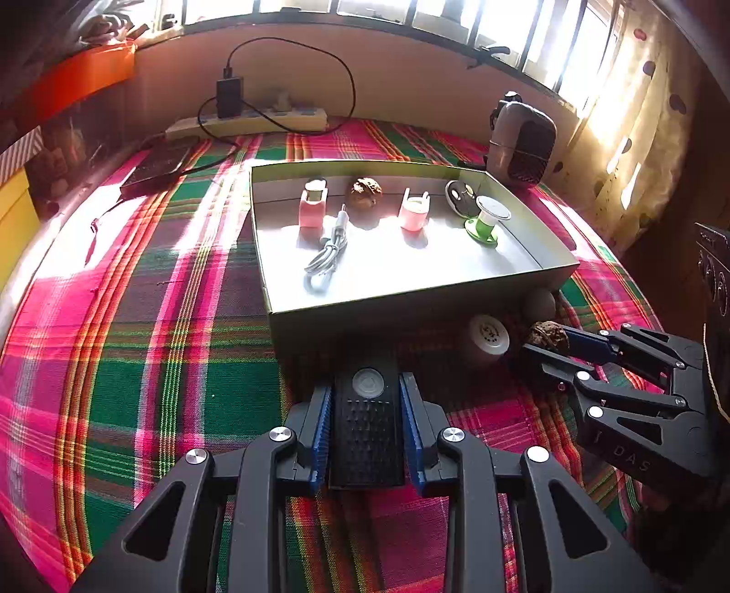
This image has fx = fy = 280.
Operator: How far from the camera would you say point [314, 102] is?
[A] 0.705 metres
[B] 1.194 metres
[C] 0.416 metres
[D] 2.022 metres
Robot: C
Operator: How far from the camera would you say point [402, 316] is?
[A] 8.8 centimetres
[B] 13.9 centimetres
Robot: B
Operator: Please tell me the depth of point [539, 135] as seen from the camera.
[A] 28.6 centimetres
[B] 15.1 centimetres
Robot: A
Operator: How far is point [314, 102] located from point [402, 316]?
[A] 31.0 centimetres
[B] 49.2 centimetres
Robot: B
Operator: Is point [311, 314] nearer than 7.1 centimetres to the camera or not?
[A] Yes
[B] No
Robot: B
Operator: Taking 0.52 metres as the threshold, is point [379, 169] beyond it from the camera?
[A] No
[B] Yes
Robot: A
